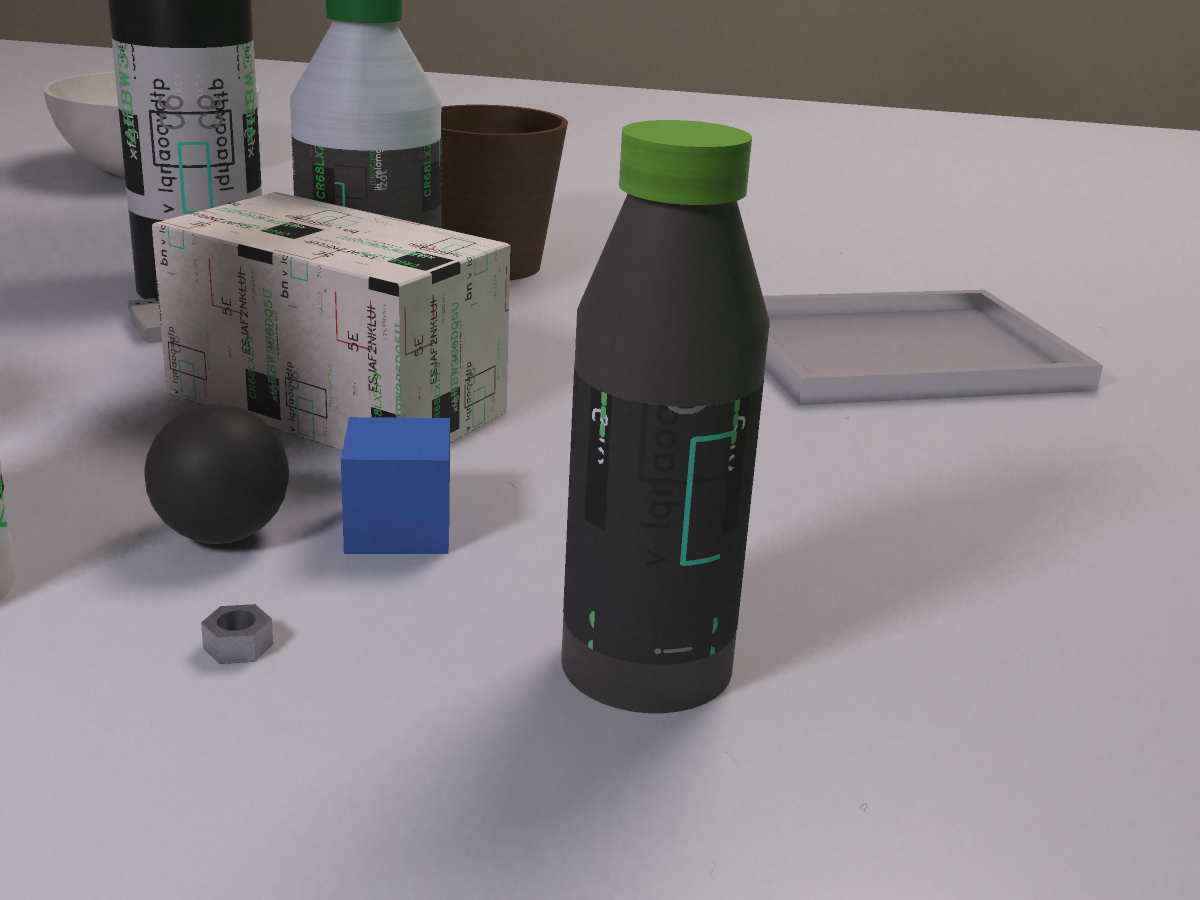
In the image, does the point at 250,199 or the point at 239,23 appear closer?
the point at 250,199

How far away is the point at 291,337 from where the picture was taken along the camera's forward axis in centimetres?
48.0

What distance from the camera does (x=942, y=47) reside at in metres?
2.682

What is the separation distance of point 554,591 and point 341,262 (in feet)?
0.472

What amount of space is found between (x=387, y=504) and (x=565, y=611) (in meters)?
0.082

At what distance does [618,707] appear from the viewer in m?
0.351

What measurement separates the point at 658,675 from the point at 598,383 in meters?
0.079

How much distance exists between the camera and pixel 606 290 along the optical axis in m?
0.316

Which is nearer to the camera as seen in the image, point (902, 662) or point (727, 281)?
point (727, 281)

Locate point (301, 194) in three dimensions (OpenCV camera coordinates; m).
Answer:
(-0.122, -0.105, 0.554)

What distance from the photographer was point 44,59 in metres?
1.199

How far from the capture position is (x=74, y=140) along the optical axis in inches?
31.45

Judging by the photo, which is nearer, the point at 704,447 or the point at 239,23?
the point at 704,447

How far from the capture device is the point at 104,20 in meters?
2.879

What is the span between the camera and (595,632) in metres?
0.346

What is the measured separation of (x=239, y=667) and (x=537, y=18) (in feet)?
8.456

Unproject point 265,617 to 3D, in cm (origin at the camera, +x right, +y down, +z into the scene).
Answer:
(-9.1, 4.5, 36.7)
